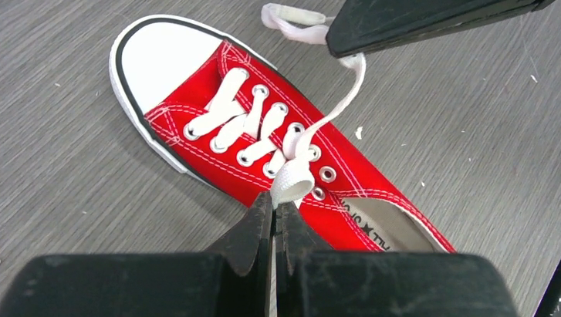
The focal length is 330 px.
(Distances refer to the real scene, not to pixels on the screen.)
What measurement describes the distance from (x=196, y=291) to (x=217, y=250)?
5.2 cm

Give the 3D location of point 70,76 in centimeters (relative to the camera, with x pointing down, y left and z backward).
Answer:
(-5.4, 13.8, -21.7)

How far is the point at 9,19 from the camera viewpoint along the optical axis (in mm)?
216

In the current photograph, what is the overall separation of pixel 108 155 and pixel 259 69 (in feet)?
0.36

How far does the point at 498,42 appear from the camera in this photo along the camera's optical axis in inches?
11.96

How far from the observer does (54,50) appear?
21.8 cm

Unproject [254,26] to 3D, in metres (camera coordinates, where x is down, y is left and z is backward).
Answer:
(-0.100, 0.020, -0.253)

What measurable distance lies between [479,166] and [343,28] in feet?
0.63

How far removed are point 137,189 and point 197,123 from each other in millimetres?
67

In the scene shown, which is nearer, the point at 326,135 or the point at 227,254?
the point at 227,254

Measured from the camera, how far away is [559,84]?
12.14 inches

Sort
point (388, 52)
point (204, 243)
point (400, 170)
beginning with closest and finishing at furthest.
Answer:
1. point (204, 243)
2. point (400, 170)
3. point (388, 52)

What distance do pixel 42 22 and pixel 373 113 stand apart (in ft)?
0.79

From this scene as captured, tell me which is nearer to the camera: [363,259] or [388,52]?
[363,259]

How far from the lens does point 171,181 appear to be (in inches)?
8.50

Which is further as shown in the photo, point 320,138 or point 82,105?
point 82,105

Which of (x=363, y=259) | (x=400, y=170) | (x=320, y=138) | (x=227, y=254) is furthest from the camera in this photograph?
(x=400, y=170)

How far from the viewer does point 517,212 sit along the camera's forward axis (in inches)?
10.54

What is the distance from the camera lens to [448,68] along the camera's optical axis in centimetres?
28.4

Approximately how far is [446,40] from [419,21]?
191 millimetres

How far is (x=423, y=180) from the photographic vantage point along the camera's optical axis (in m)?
0.26

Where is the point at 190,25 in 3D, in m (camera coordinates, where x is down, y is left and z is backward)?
(-0.079, 0.053, -0.198)

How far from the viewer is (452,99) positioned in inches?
10.95
